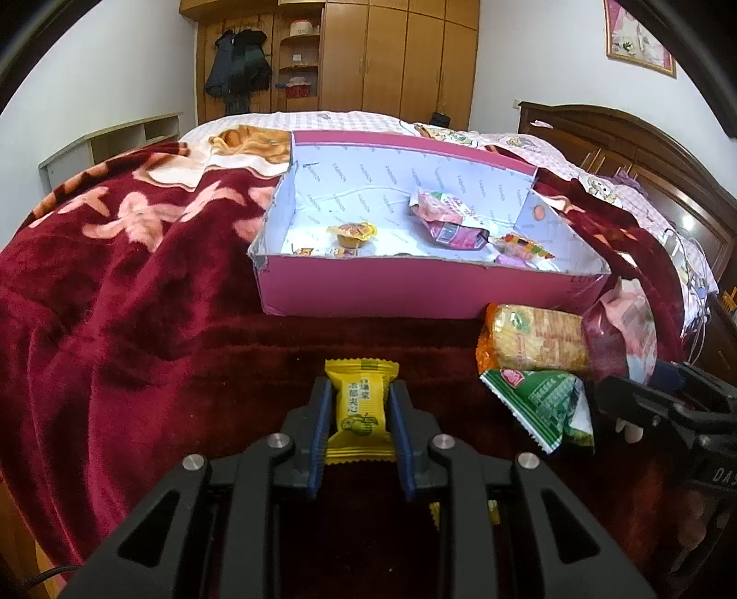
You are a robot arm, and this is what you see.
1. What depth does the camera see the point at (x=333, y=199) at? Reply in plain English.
I'd say 281 millimetres.
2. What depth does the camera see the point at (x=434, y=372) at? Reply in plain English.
I'd say 140 millimetres.
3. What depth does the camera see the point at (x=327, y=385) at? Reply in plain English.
I'd say 110 millimetres.
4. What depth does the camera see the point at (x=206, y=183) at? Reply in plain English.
I'd say 296 millimetres.
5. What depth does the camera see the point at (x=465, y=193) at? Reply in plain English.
I'd say 280 millimetres.
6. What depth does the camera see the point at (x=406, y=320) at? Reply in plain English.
I'd say 171 millimetres.
